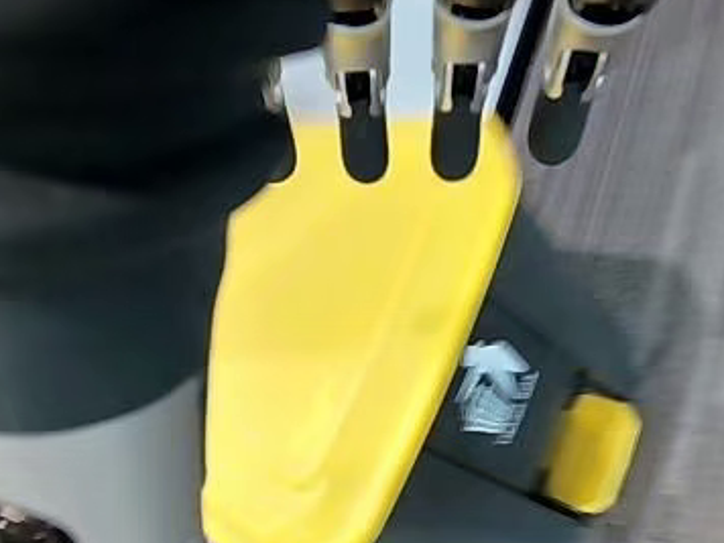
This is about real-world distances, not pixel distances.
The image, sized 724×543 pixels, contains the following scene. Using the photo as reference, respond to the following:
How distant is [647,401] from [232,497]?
1.463ft

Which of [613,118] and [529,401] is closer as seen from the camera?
[529,401]

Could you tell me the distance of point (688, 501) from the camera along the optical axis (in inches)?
22.93

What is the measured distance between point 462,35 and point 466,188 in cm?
25.1

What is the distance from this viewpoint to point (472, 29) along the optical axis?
13.9cm

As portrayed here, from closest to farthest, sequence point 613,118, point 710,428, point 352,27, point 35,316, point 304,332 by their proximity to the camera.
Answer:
point 35,316, point 352,27, point 304,332, point 710,428, point 613,118

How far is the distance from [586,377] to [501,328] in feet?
0.66

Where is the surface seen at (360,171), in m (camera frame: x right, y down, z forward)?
(0.000, -0.030, 0.192)

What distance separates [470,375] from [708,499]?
318 mm

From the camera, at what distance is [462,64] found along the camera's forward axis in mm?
147

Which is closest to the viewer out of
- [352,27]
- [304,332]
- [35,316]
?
[35,316]

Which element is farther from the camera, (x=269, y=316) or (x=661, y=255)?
(x=661, y=255)

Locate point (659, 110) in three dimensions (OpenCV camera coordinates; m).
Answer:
(0.355, -0.190, 0.781)

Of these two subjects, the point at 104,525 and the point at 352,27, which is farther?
the point at 352,27

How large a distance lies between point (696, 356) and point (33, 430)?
0.68m

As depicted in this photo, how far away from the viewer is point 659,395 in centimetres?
63.8

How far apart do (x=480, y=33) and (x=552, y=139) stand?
40 mm

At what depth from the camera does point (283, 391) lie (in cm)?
39.7

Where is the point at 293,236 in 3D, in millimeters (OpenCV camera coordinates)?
(-48, -25, 452)

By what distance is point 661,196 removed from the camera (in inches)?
28.85

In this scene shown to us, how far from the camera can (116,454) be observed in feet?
0.21

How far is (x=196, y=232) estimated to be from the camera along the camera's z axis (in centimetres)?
6.1

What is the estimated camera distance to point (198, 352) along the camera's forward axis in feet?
0.22
